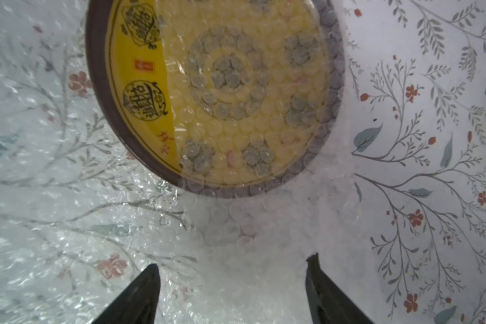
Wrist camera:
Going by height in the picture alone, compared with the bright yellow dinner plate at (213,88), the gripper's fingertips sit lower.
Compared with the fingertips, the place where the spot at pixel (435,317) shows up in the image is lower.
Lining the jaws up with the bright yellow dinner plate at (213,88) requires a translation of 1.5 cm to the left and 7.5 cm up.
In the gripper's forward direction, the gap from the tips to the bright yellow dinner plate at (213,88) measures 7.3 cm.
